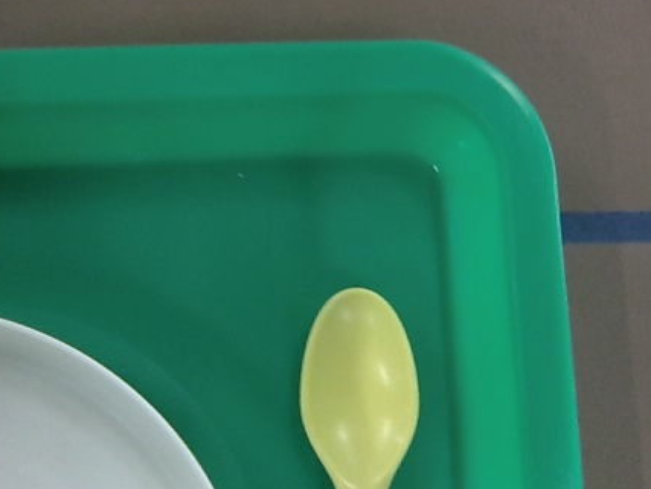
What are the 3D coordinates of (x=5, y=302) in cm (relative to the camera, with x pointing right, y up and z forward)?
(-10.2, -1.8, 23.1)

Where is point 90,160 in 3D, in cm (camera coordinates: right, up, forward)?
(-7.5, 2.7, 22.7)

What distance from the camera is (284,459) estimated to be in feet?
0.739

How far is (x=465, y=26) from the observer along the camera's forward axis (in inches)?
9.44

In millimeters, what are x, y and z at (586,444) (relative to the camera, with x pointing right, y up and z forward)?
(85, -65, 230)

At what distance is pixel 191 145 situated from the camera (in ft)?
0.739

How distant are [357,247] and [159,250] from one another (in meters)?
0.064

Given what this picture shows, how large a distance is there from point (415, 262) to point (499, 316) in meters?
0.033

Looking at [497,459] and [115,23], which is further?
[115,23]

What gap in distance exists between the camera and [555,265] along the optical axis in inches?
8.08

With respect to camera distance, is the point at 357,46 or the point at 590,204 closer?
the point at 357,46

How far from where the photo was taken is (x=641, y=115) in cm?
23.9

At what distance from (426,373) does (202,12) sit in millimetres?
143

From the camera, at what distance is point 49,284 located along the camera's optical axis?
0.231 meters

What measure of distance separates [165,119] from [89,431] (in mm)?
97

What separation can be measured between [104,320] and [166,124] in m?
0.066

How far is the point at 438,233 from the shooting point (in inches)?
9.18

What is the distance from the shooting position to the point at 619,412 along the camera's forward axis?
0.758 ft

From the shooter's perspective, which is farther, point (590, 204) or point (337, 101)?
point (590, 204)

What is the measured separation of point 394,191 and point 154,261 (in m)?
0.081

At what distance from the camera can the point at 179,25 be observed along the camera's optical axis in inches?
9.51
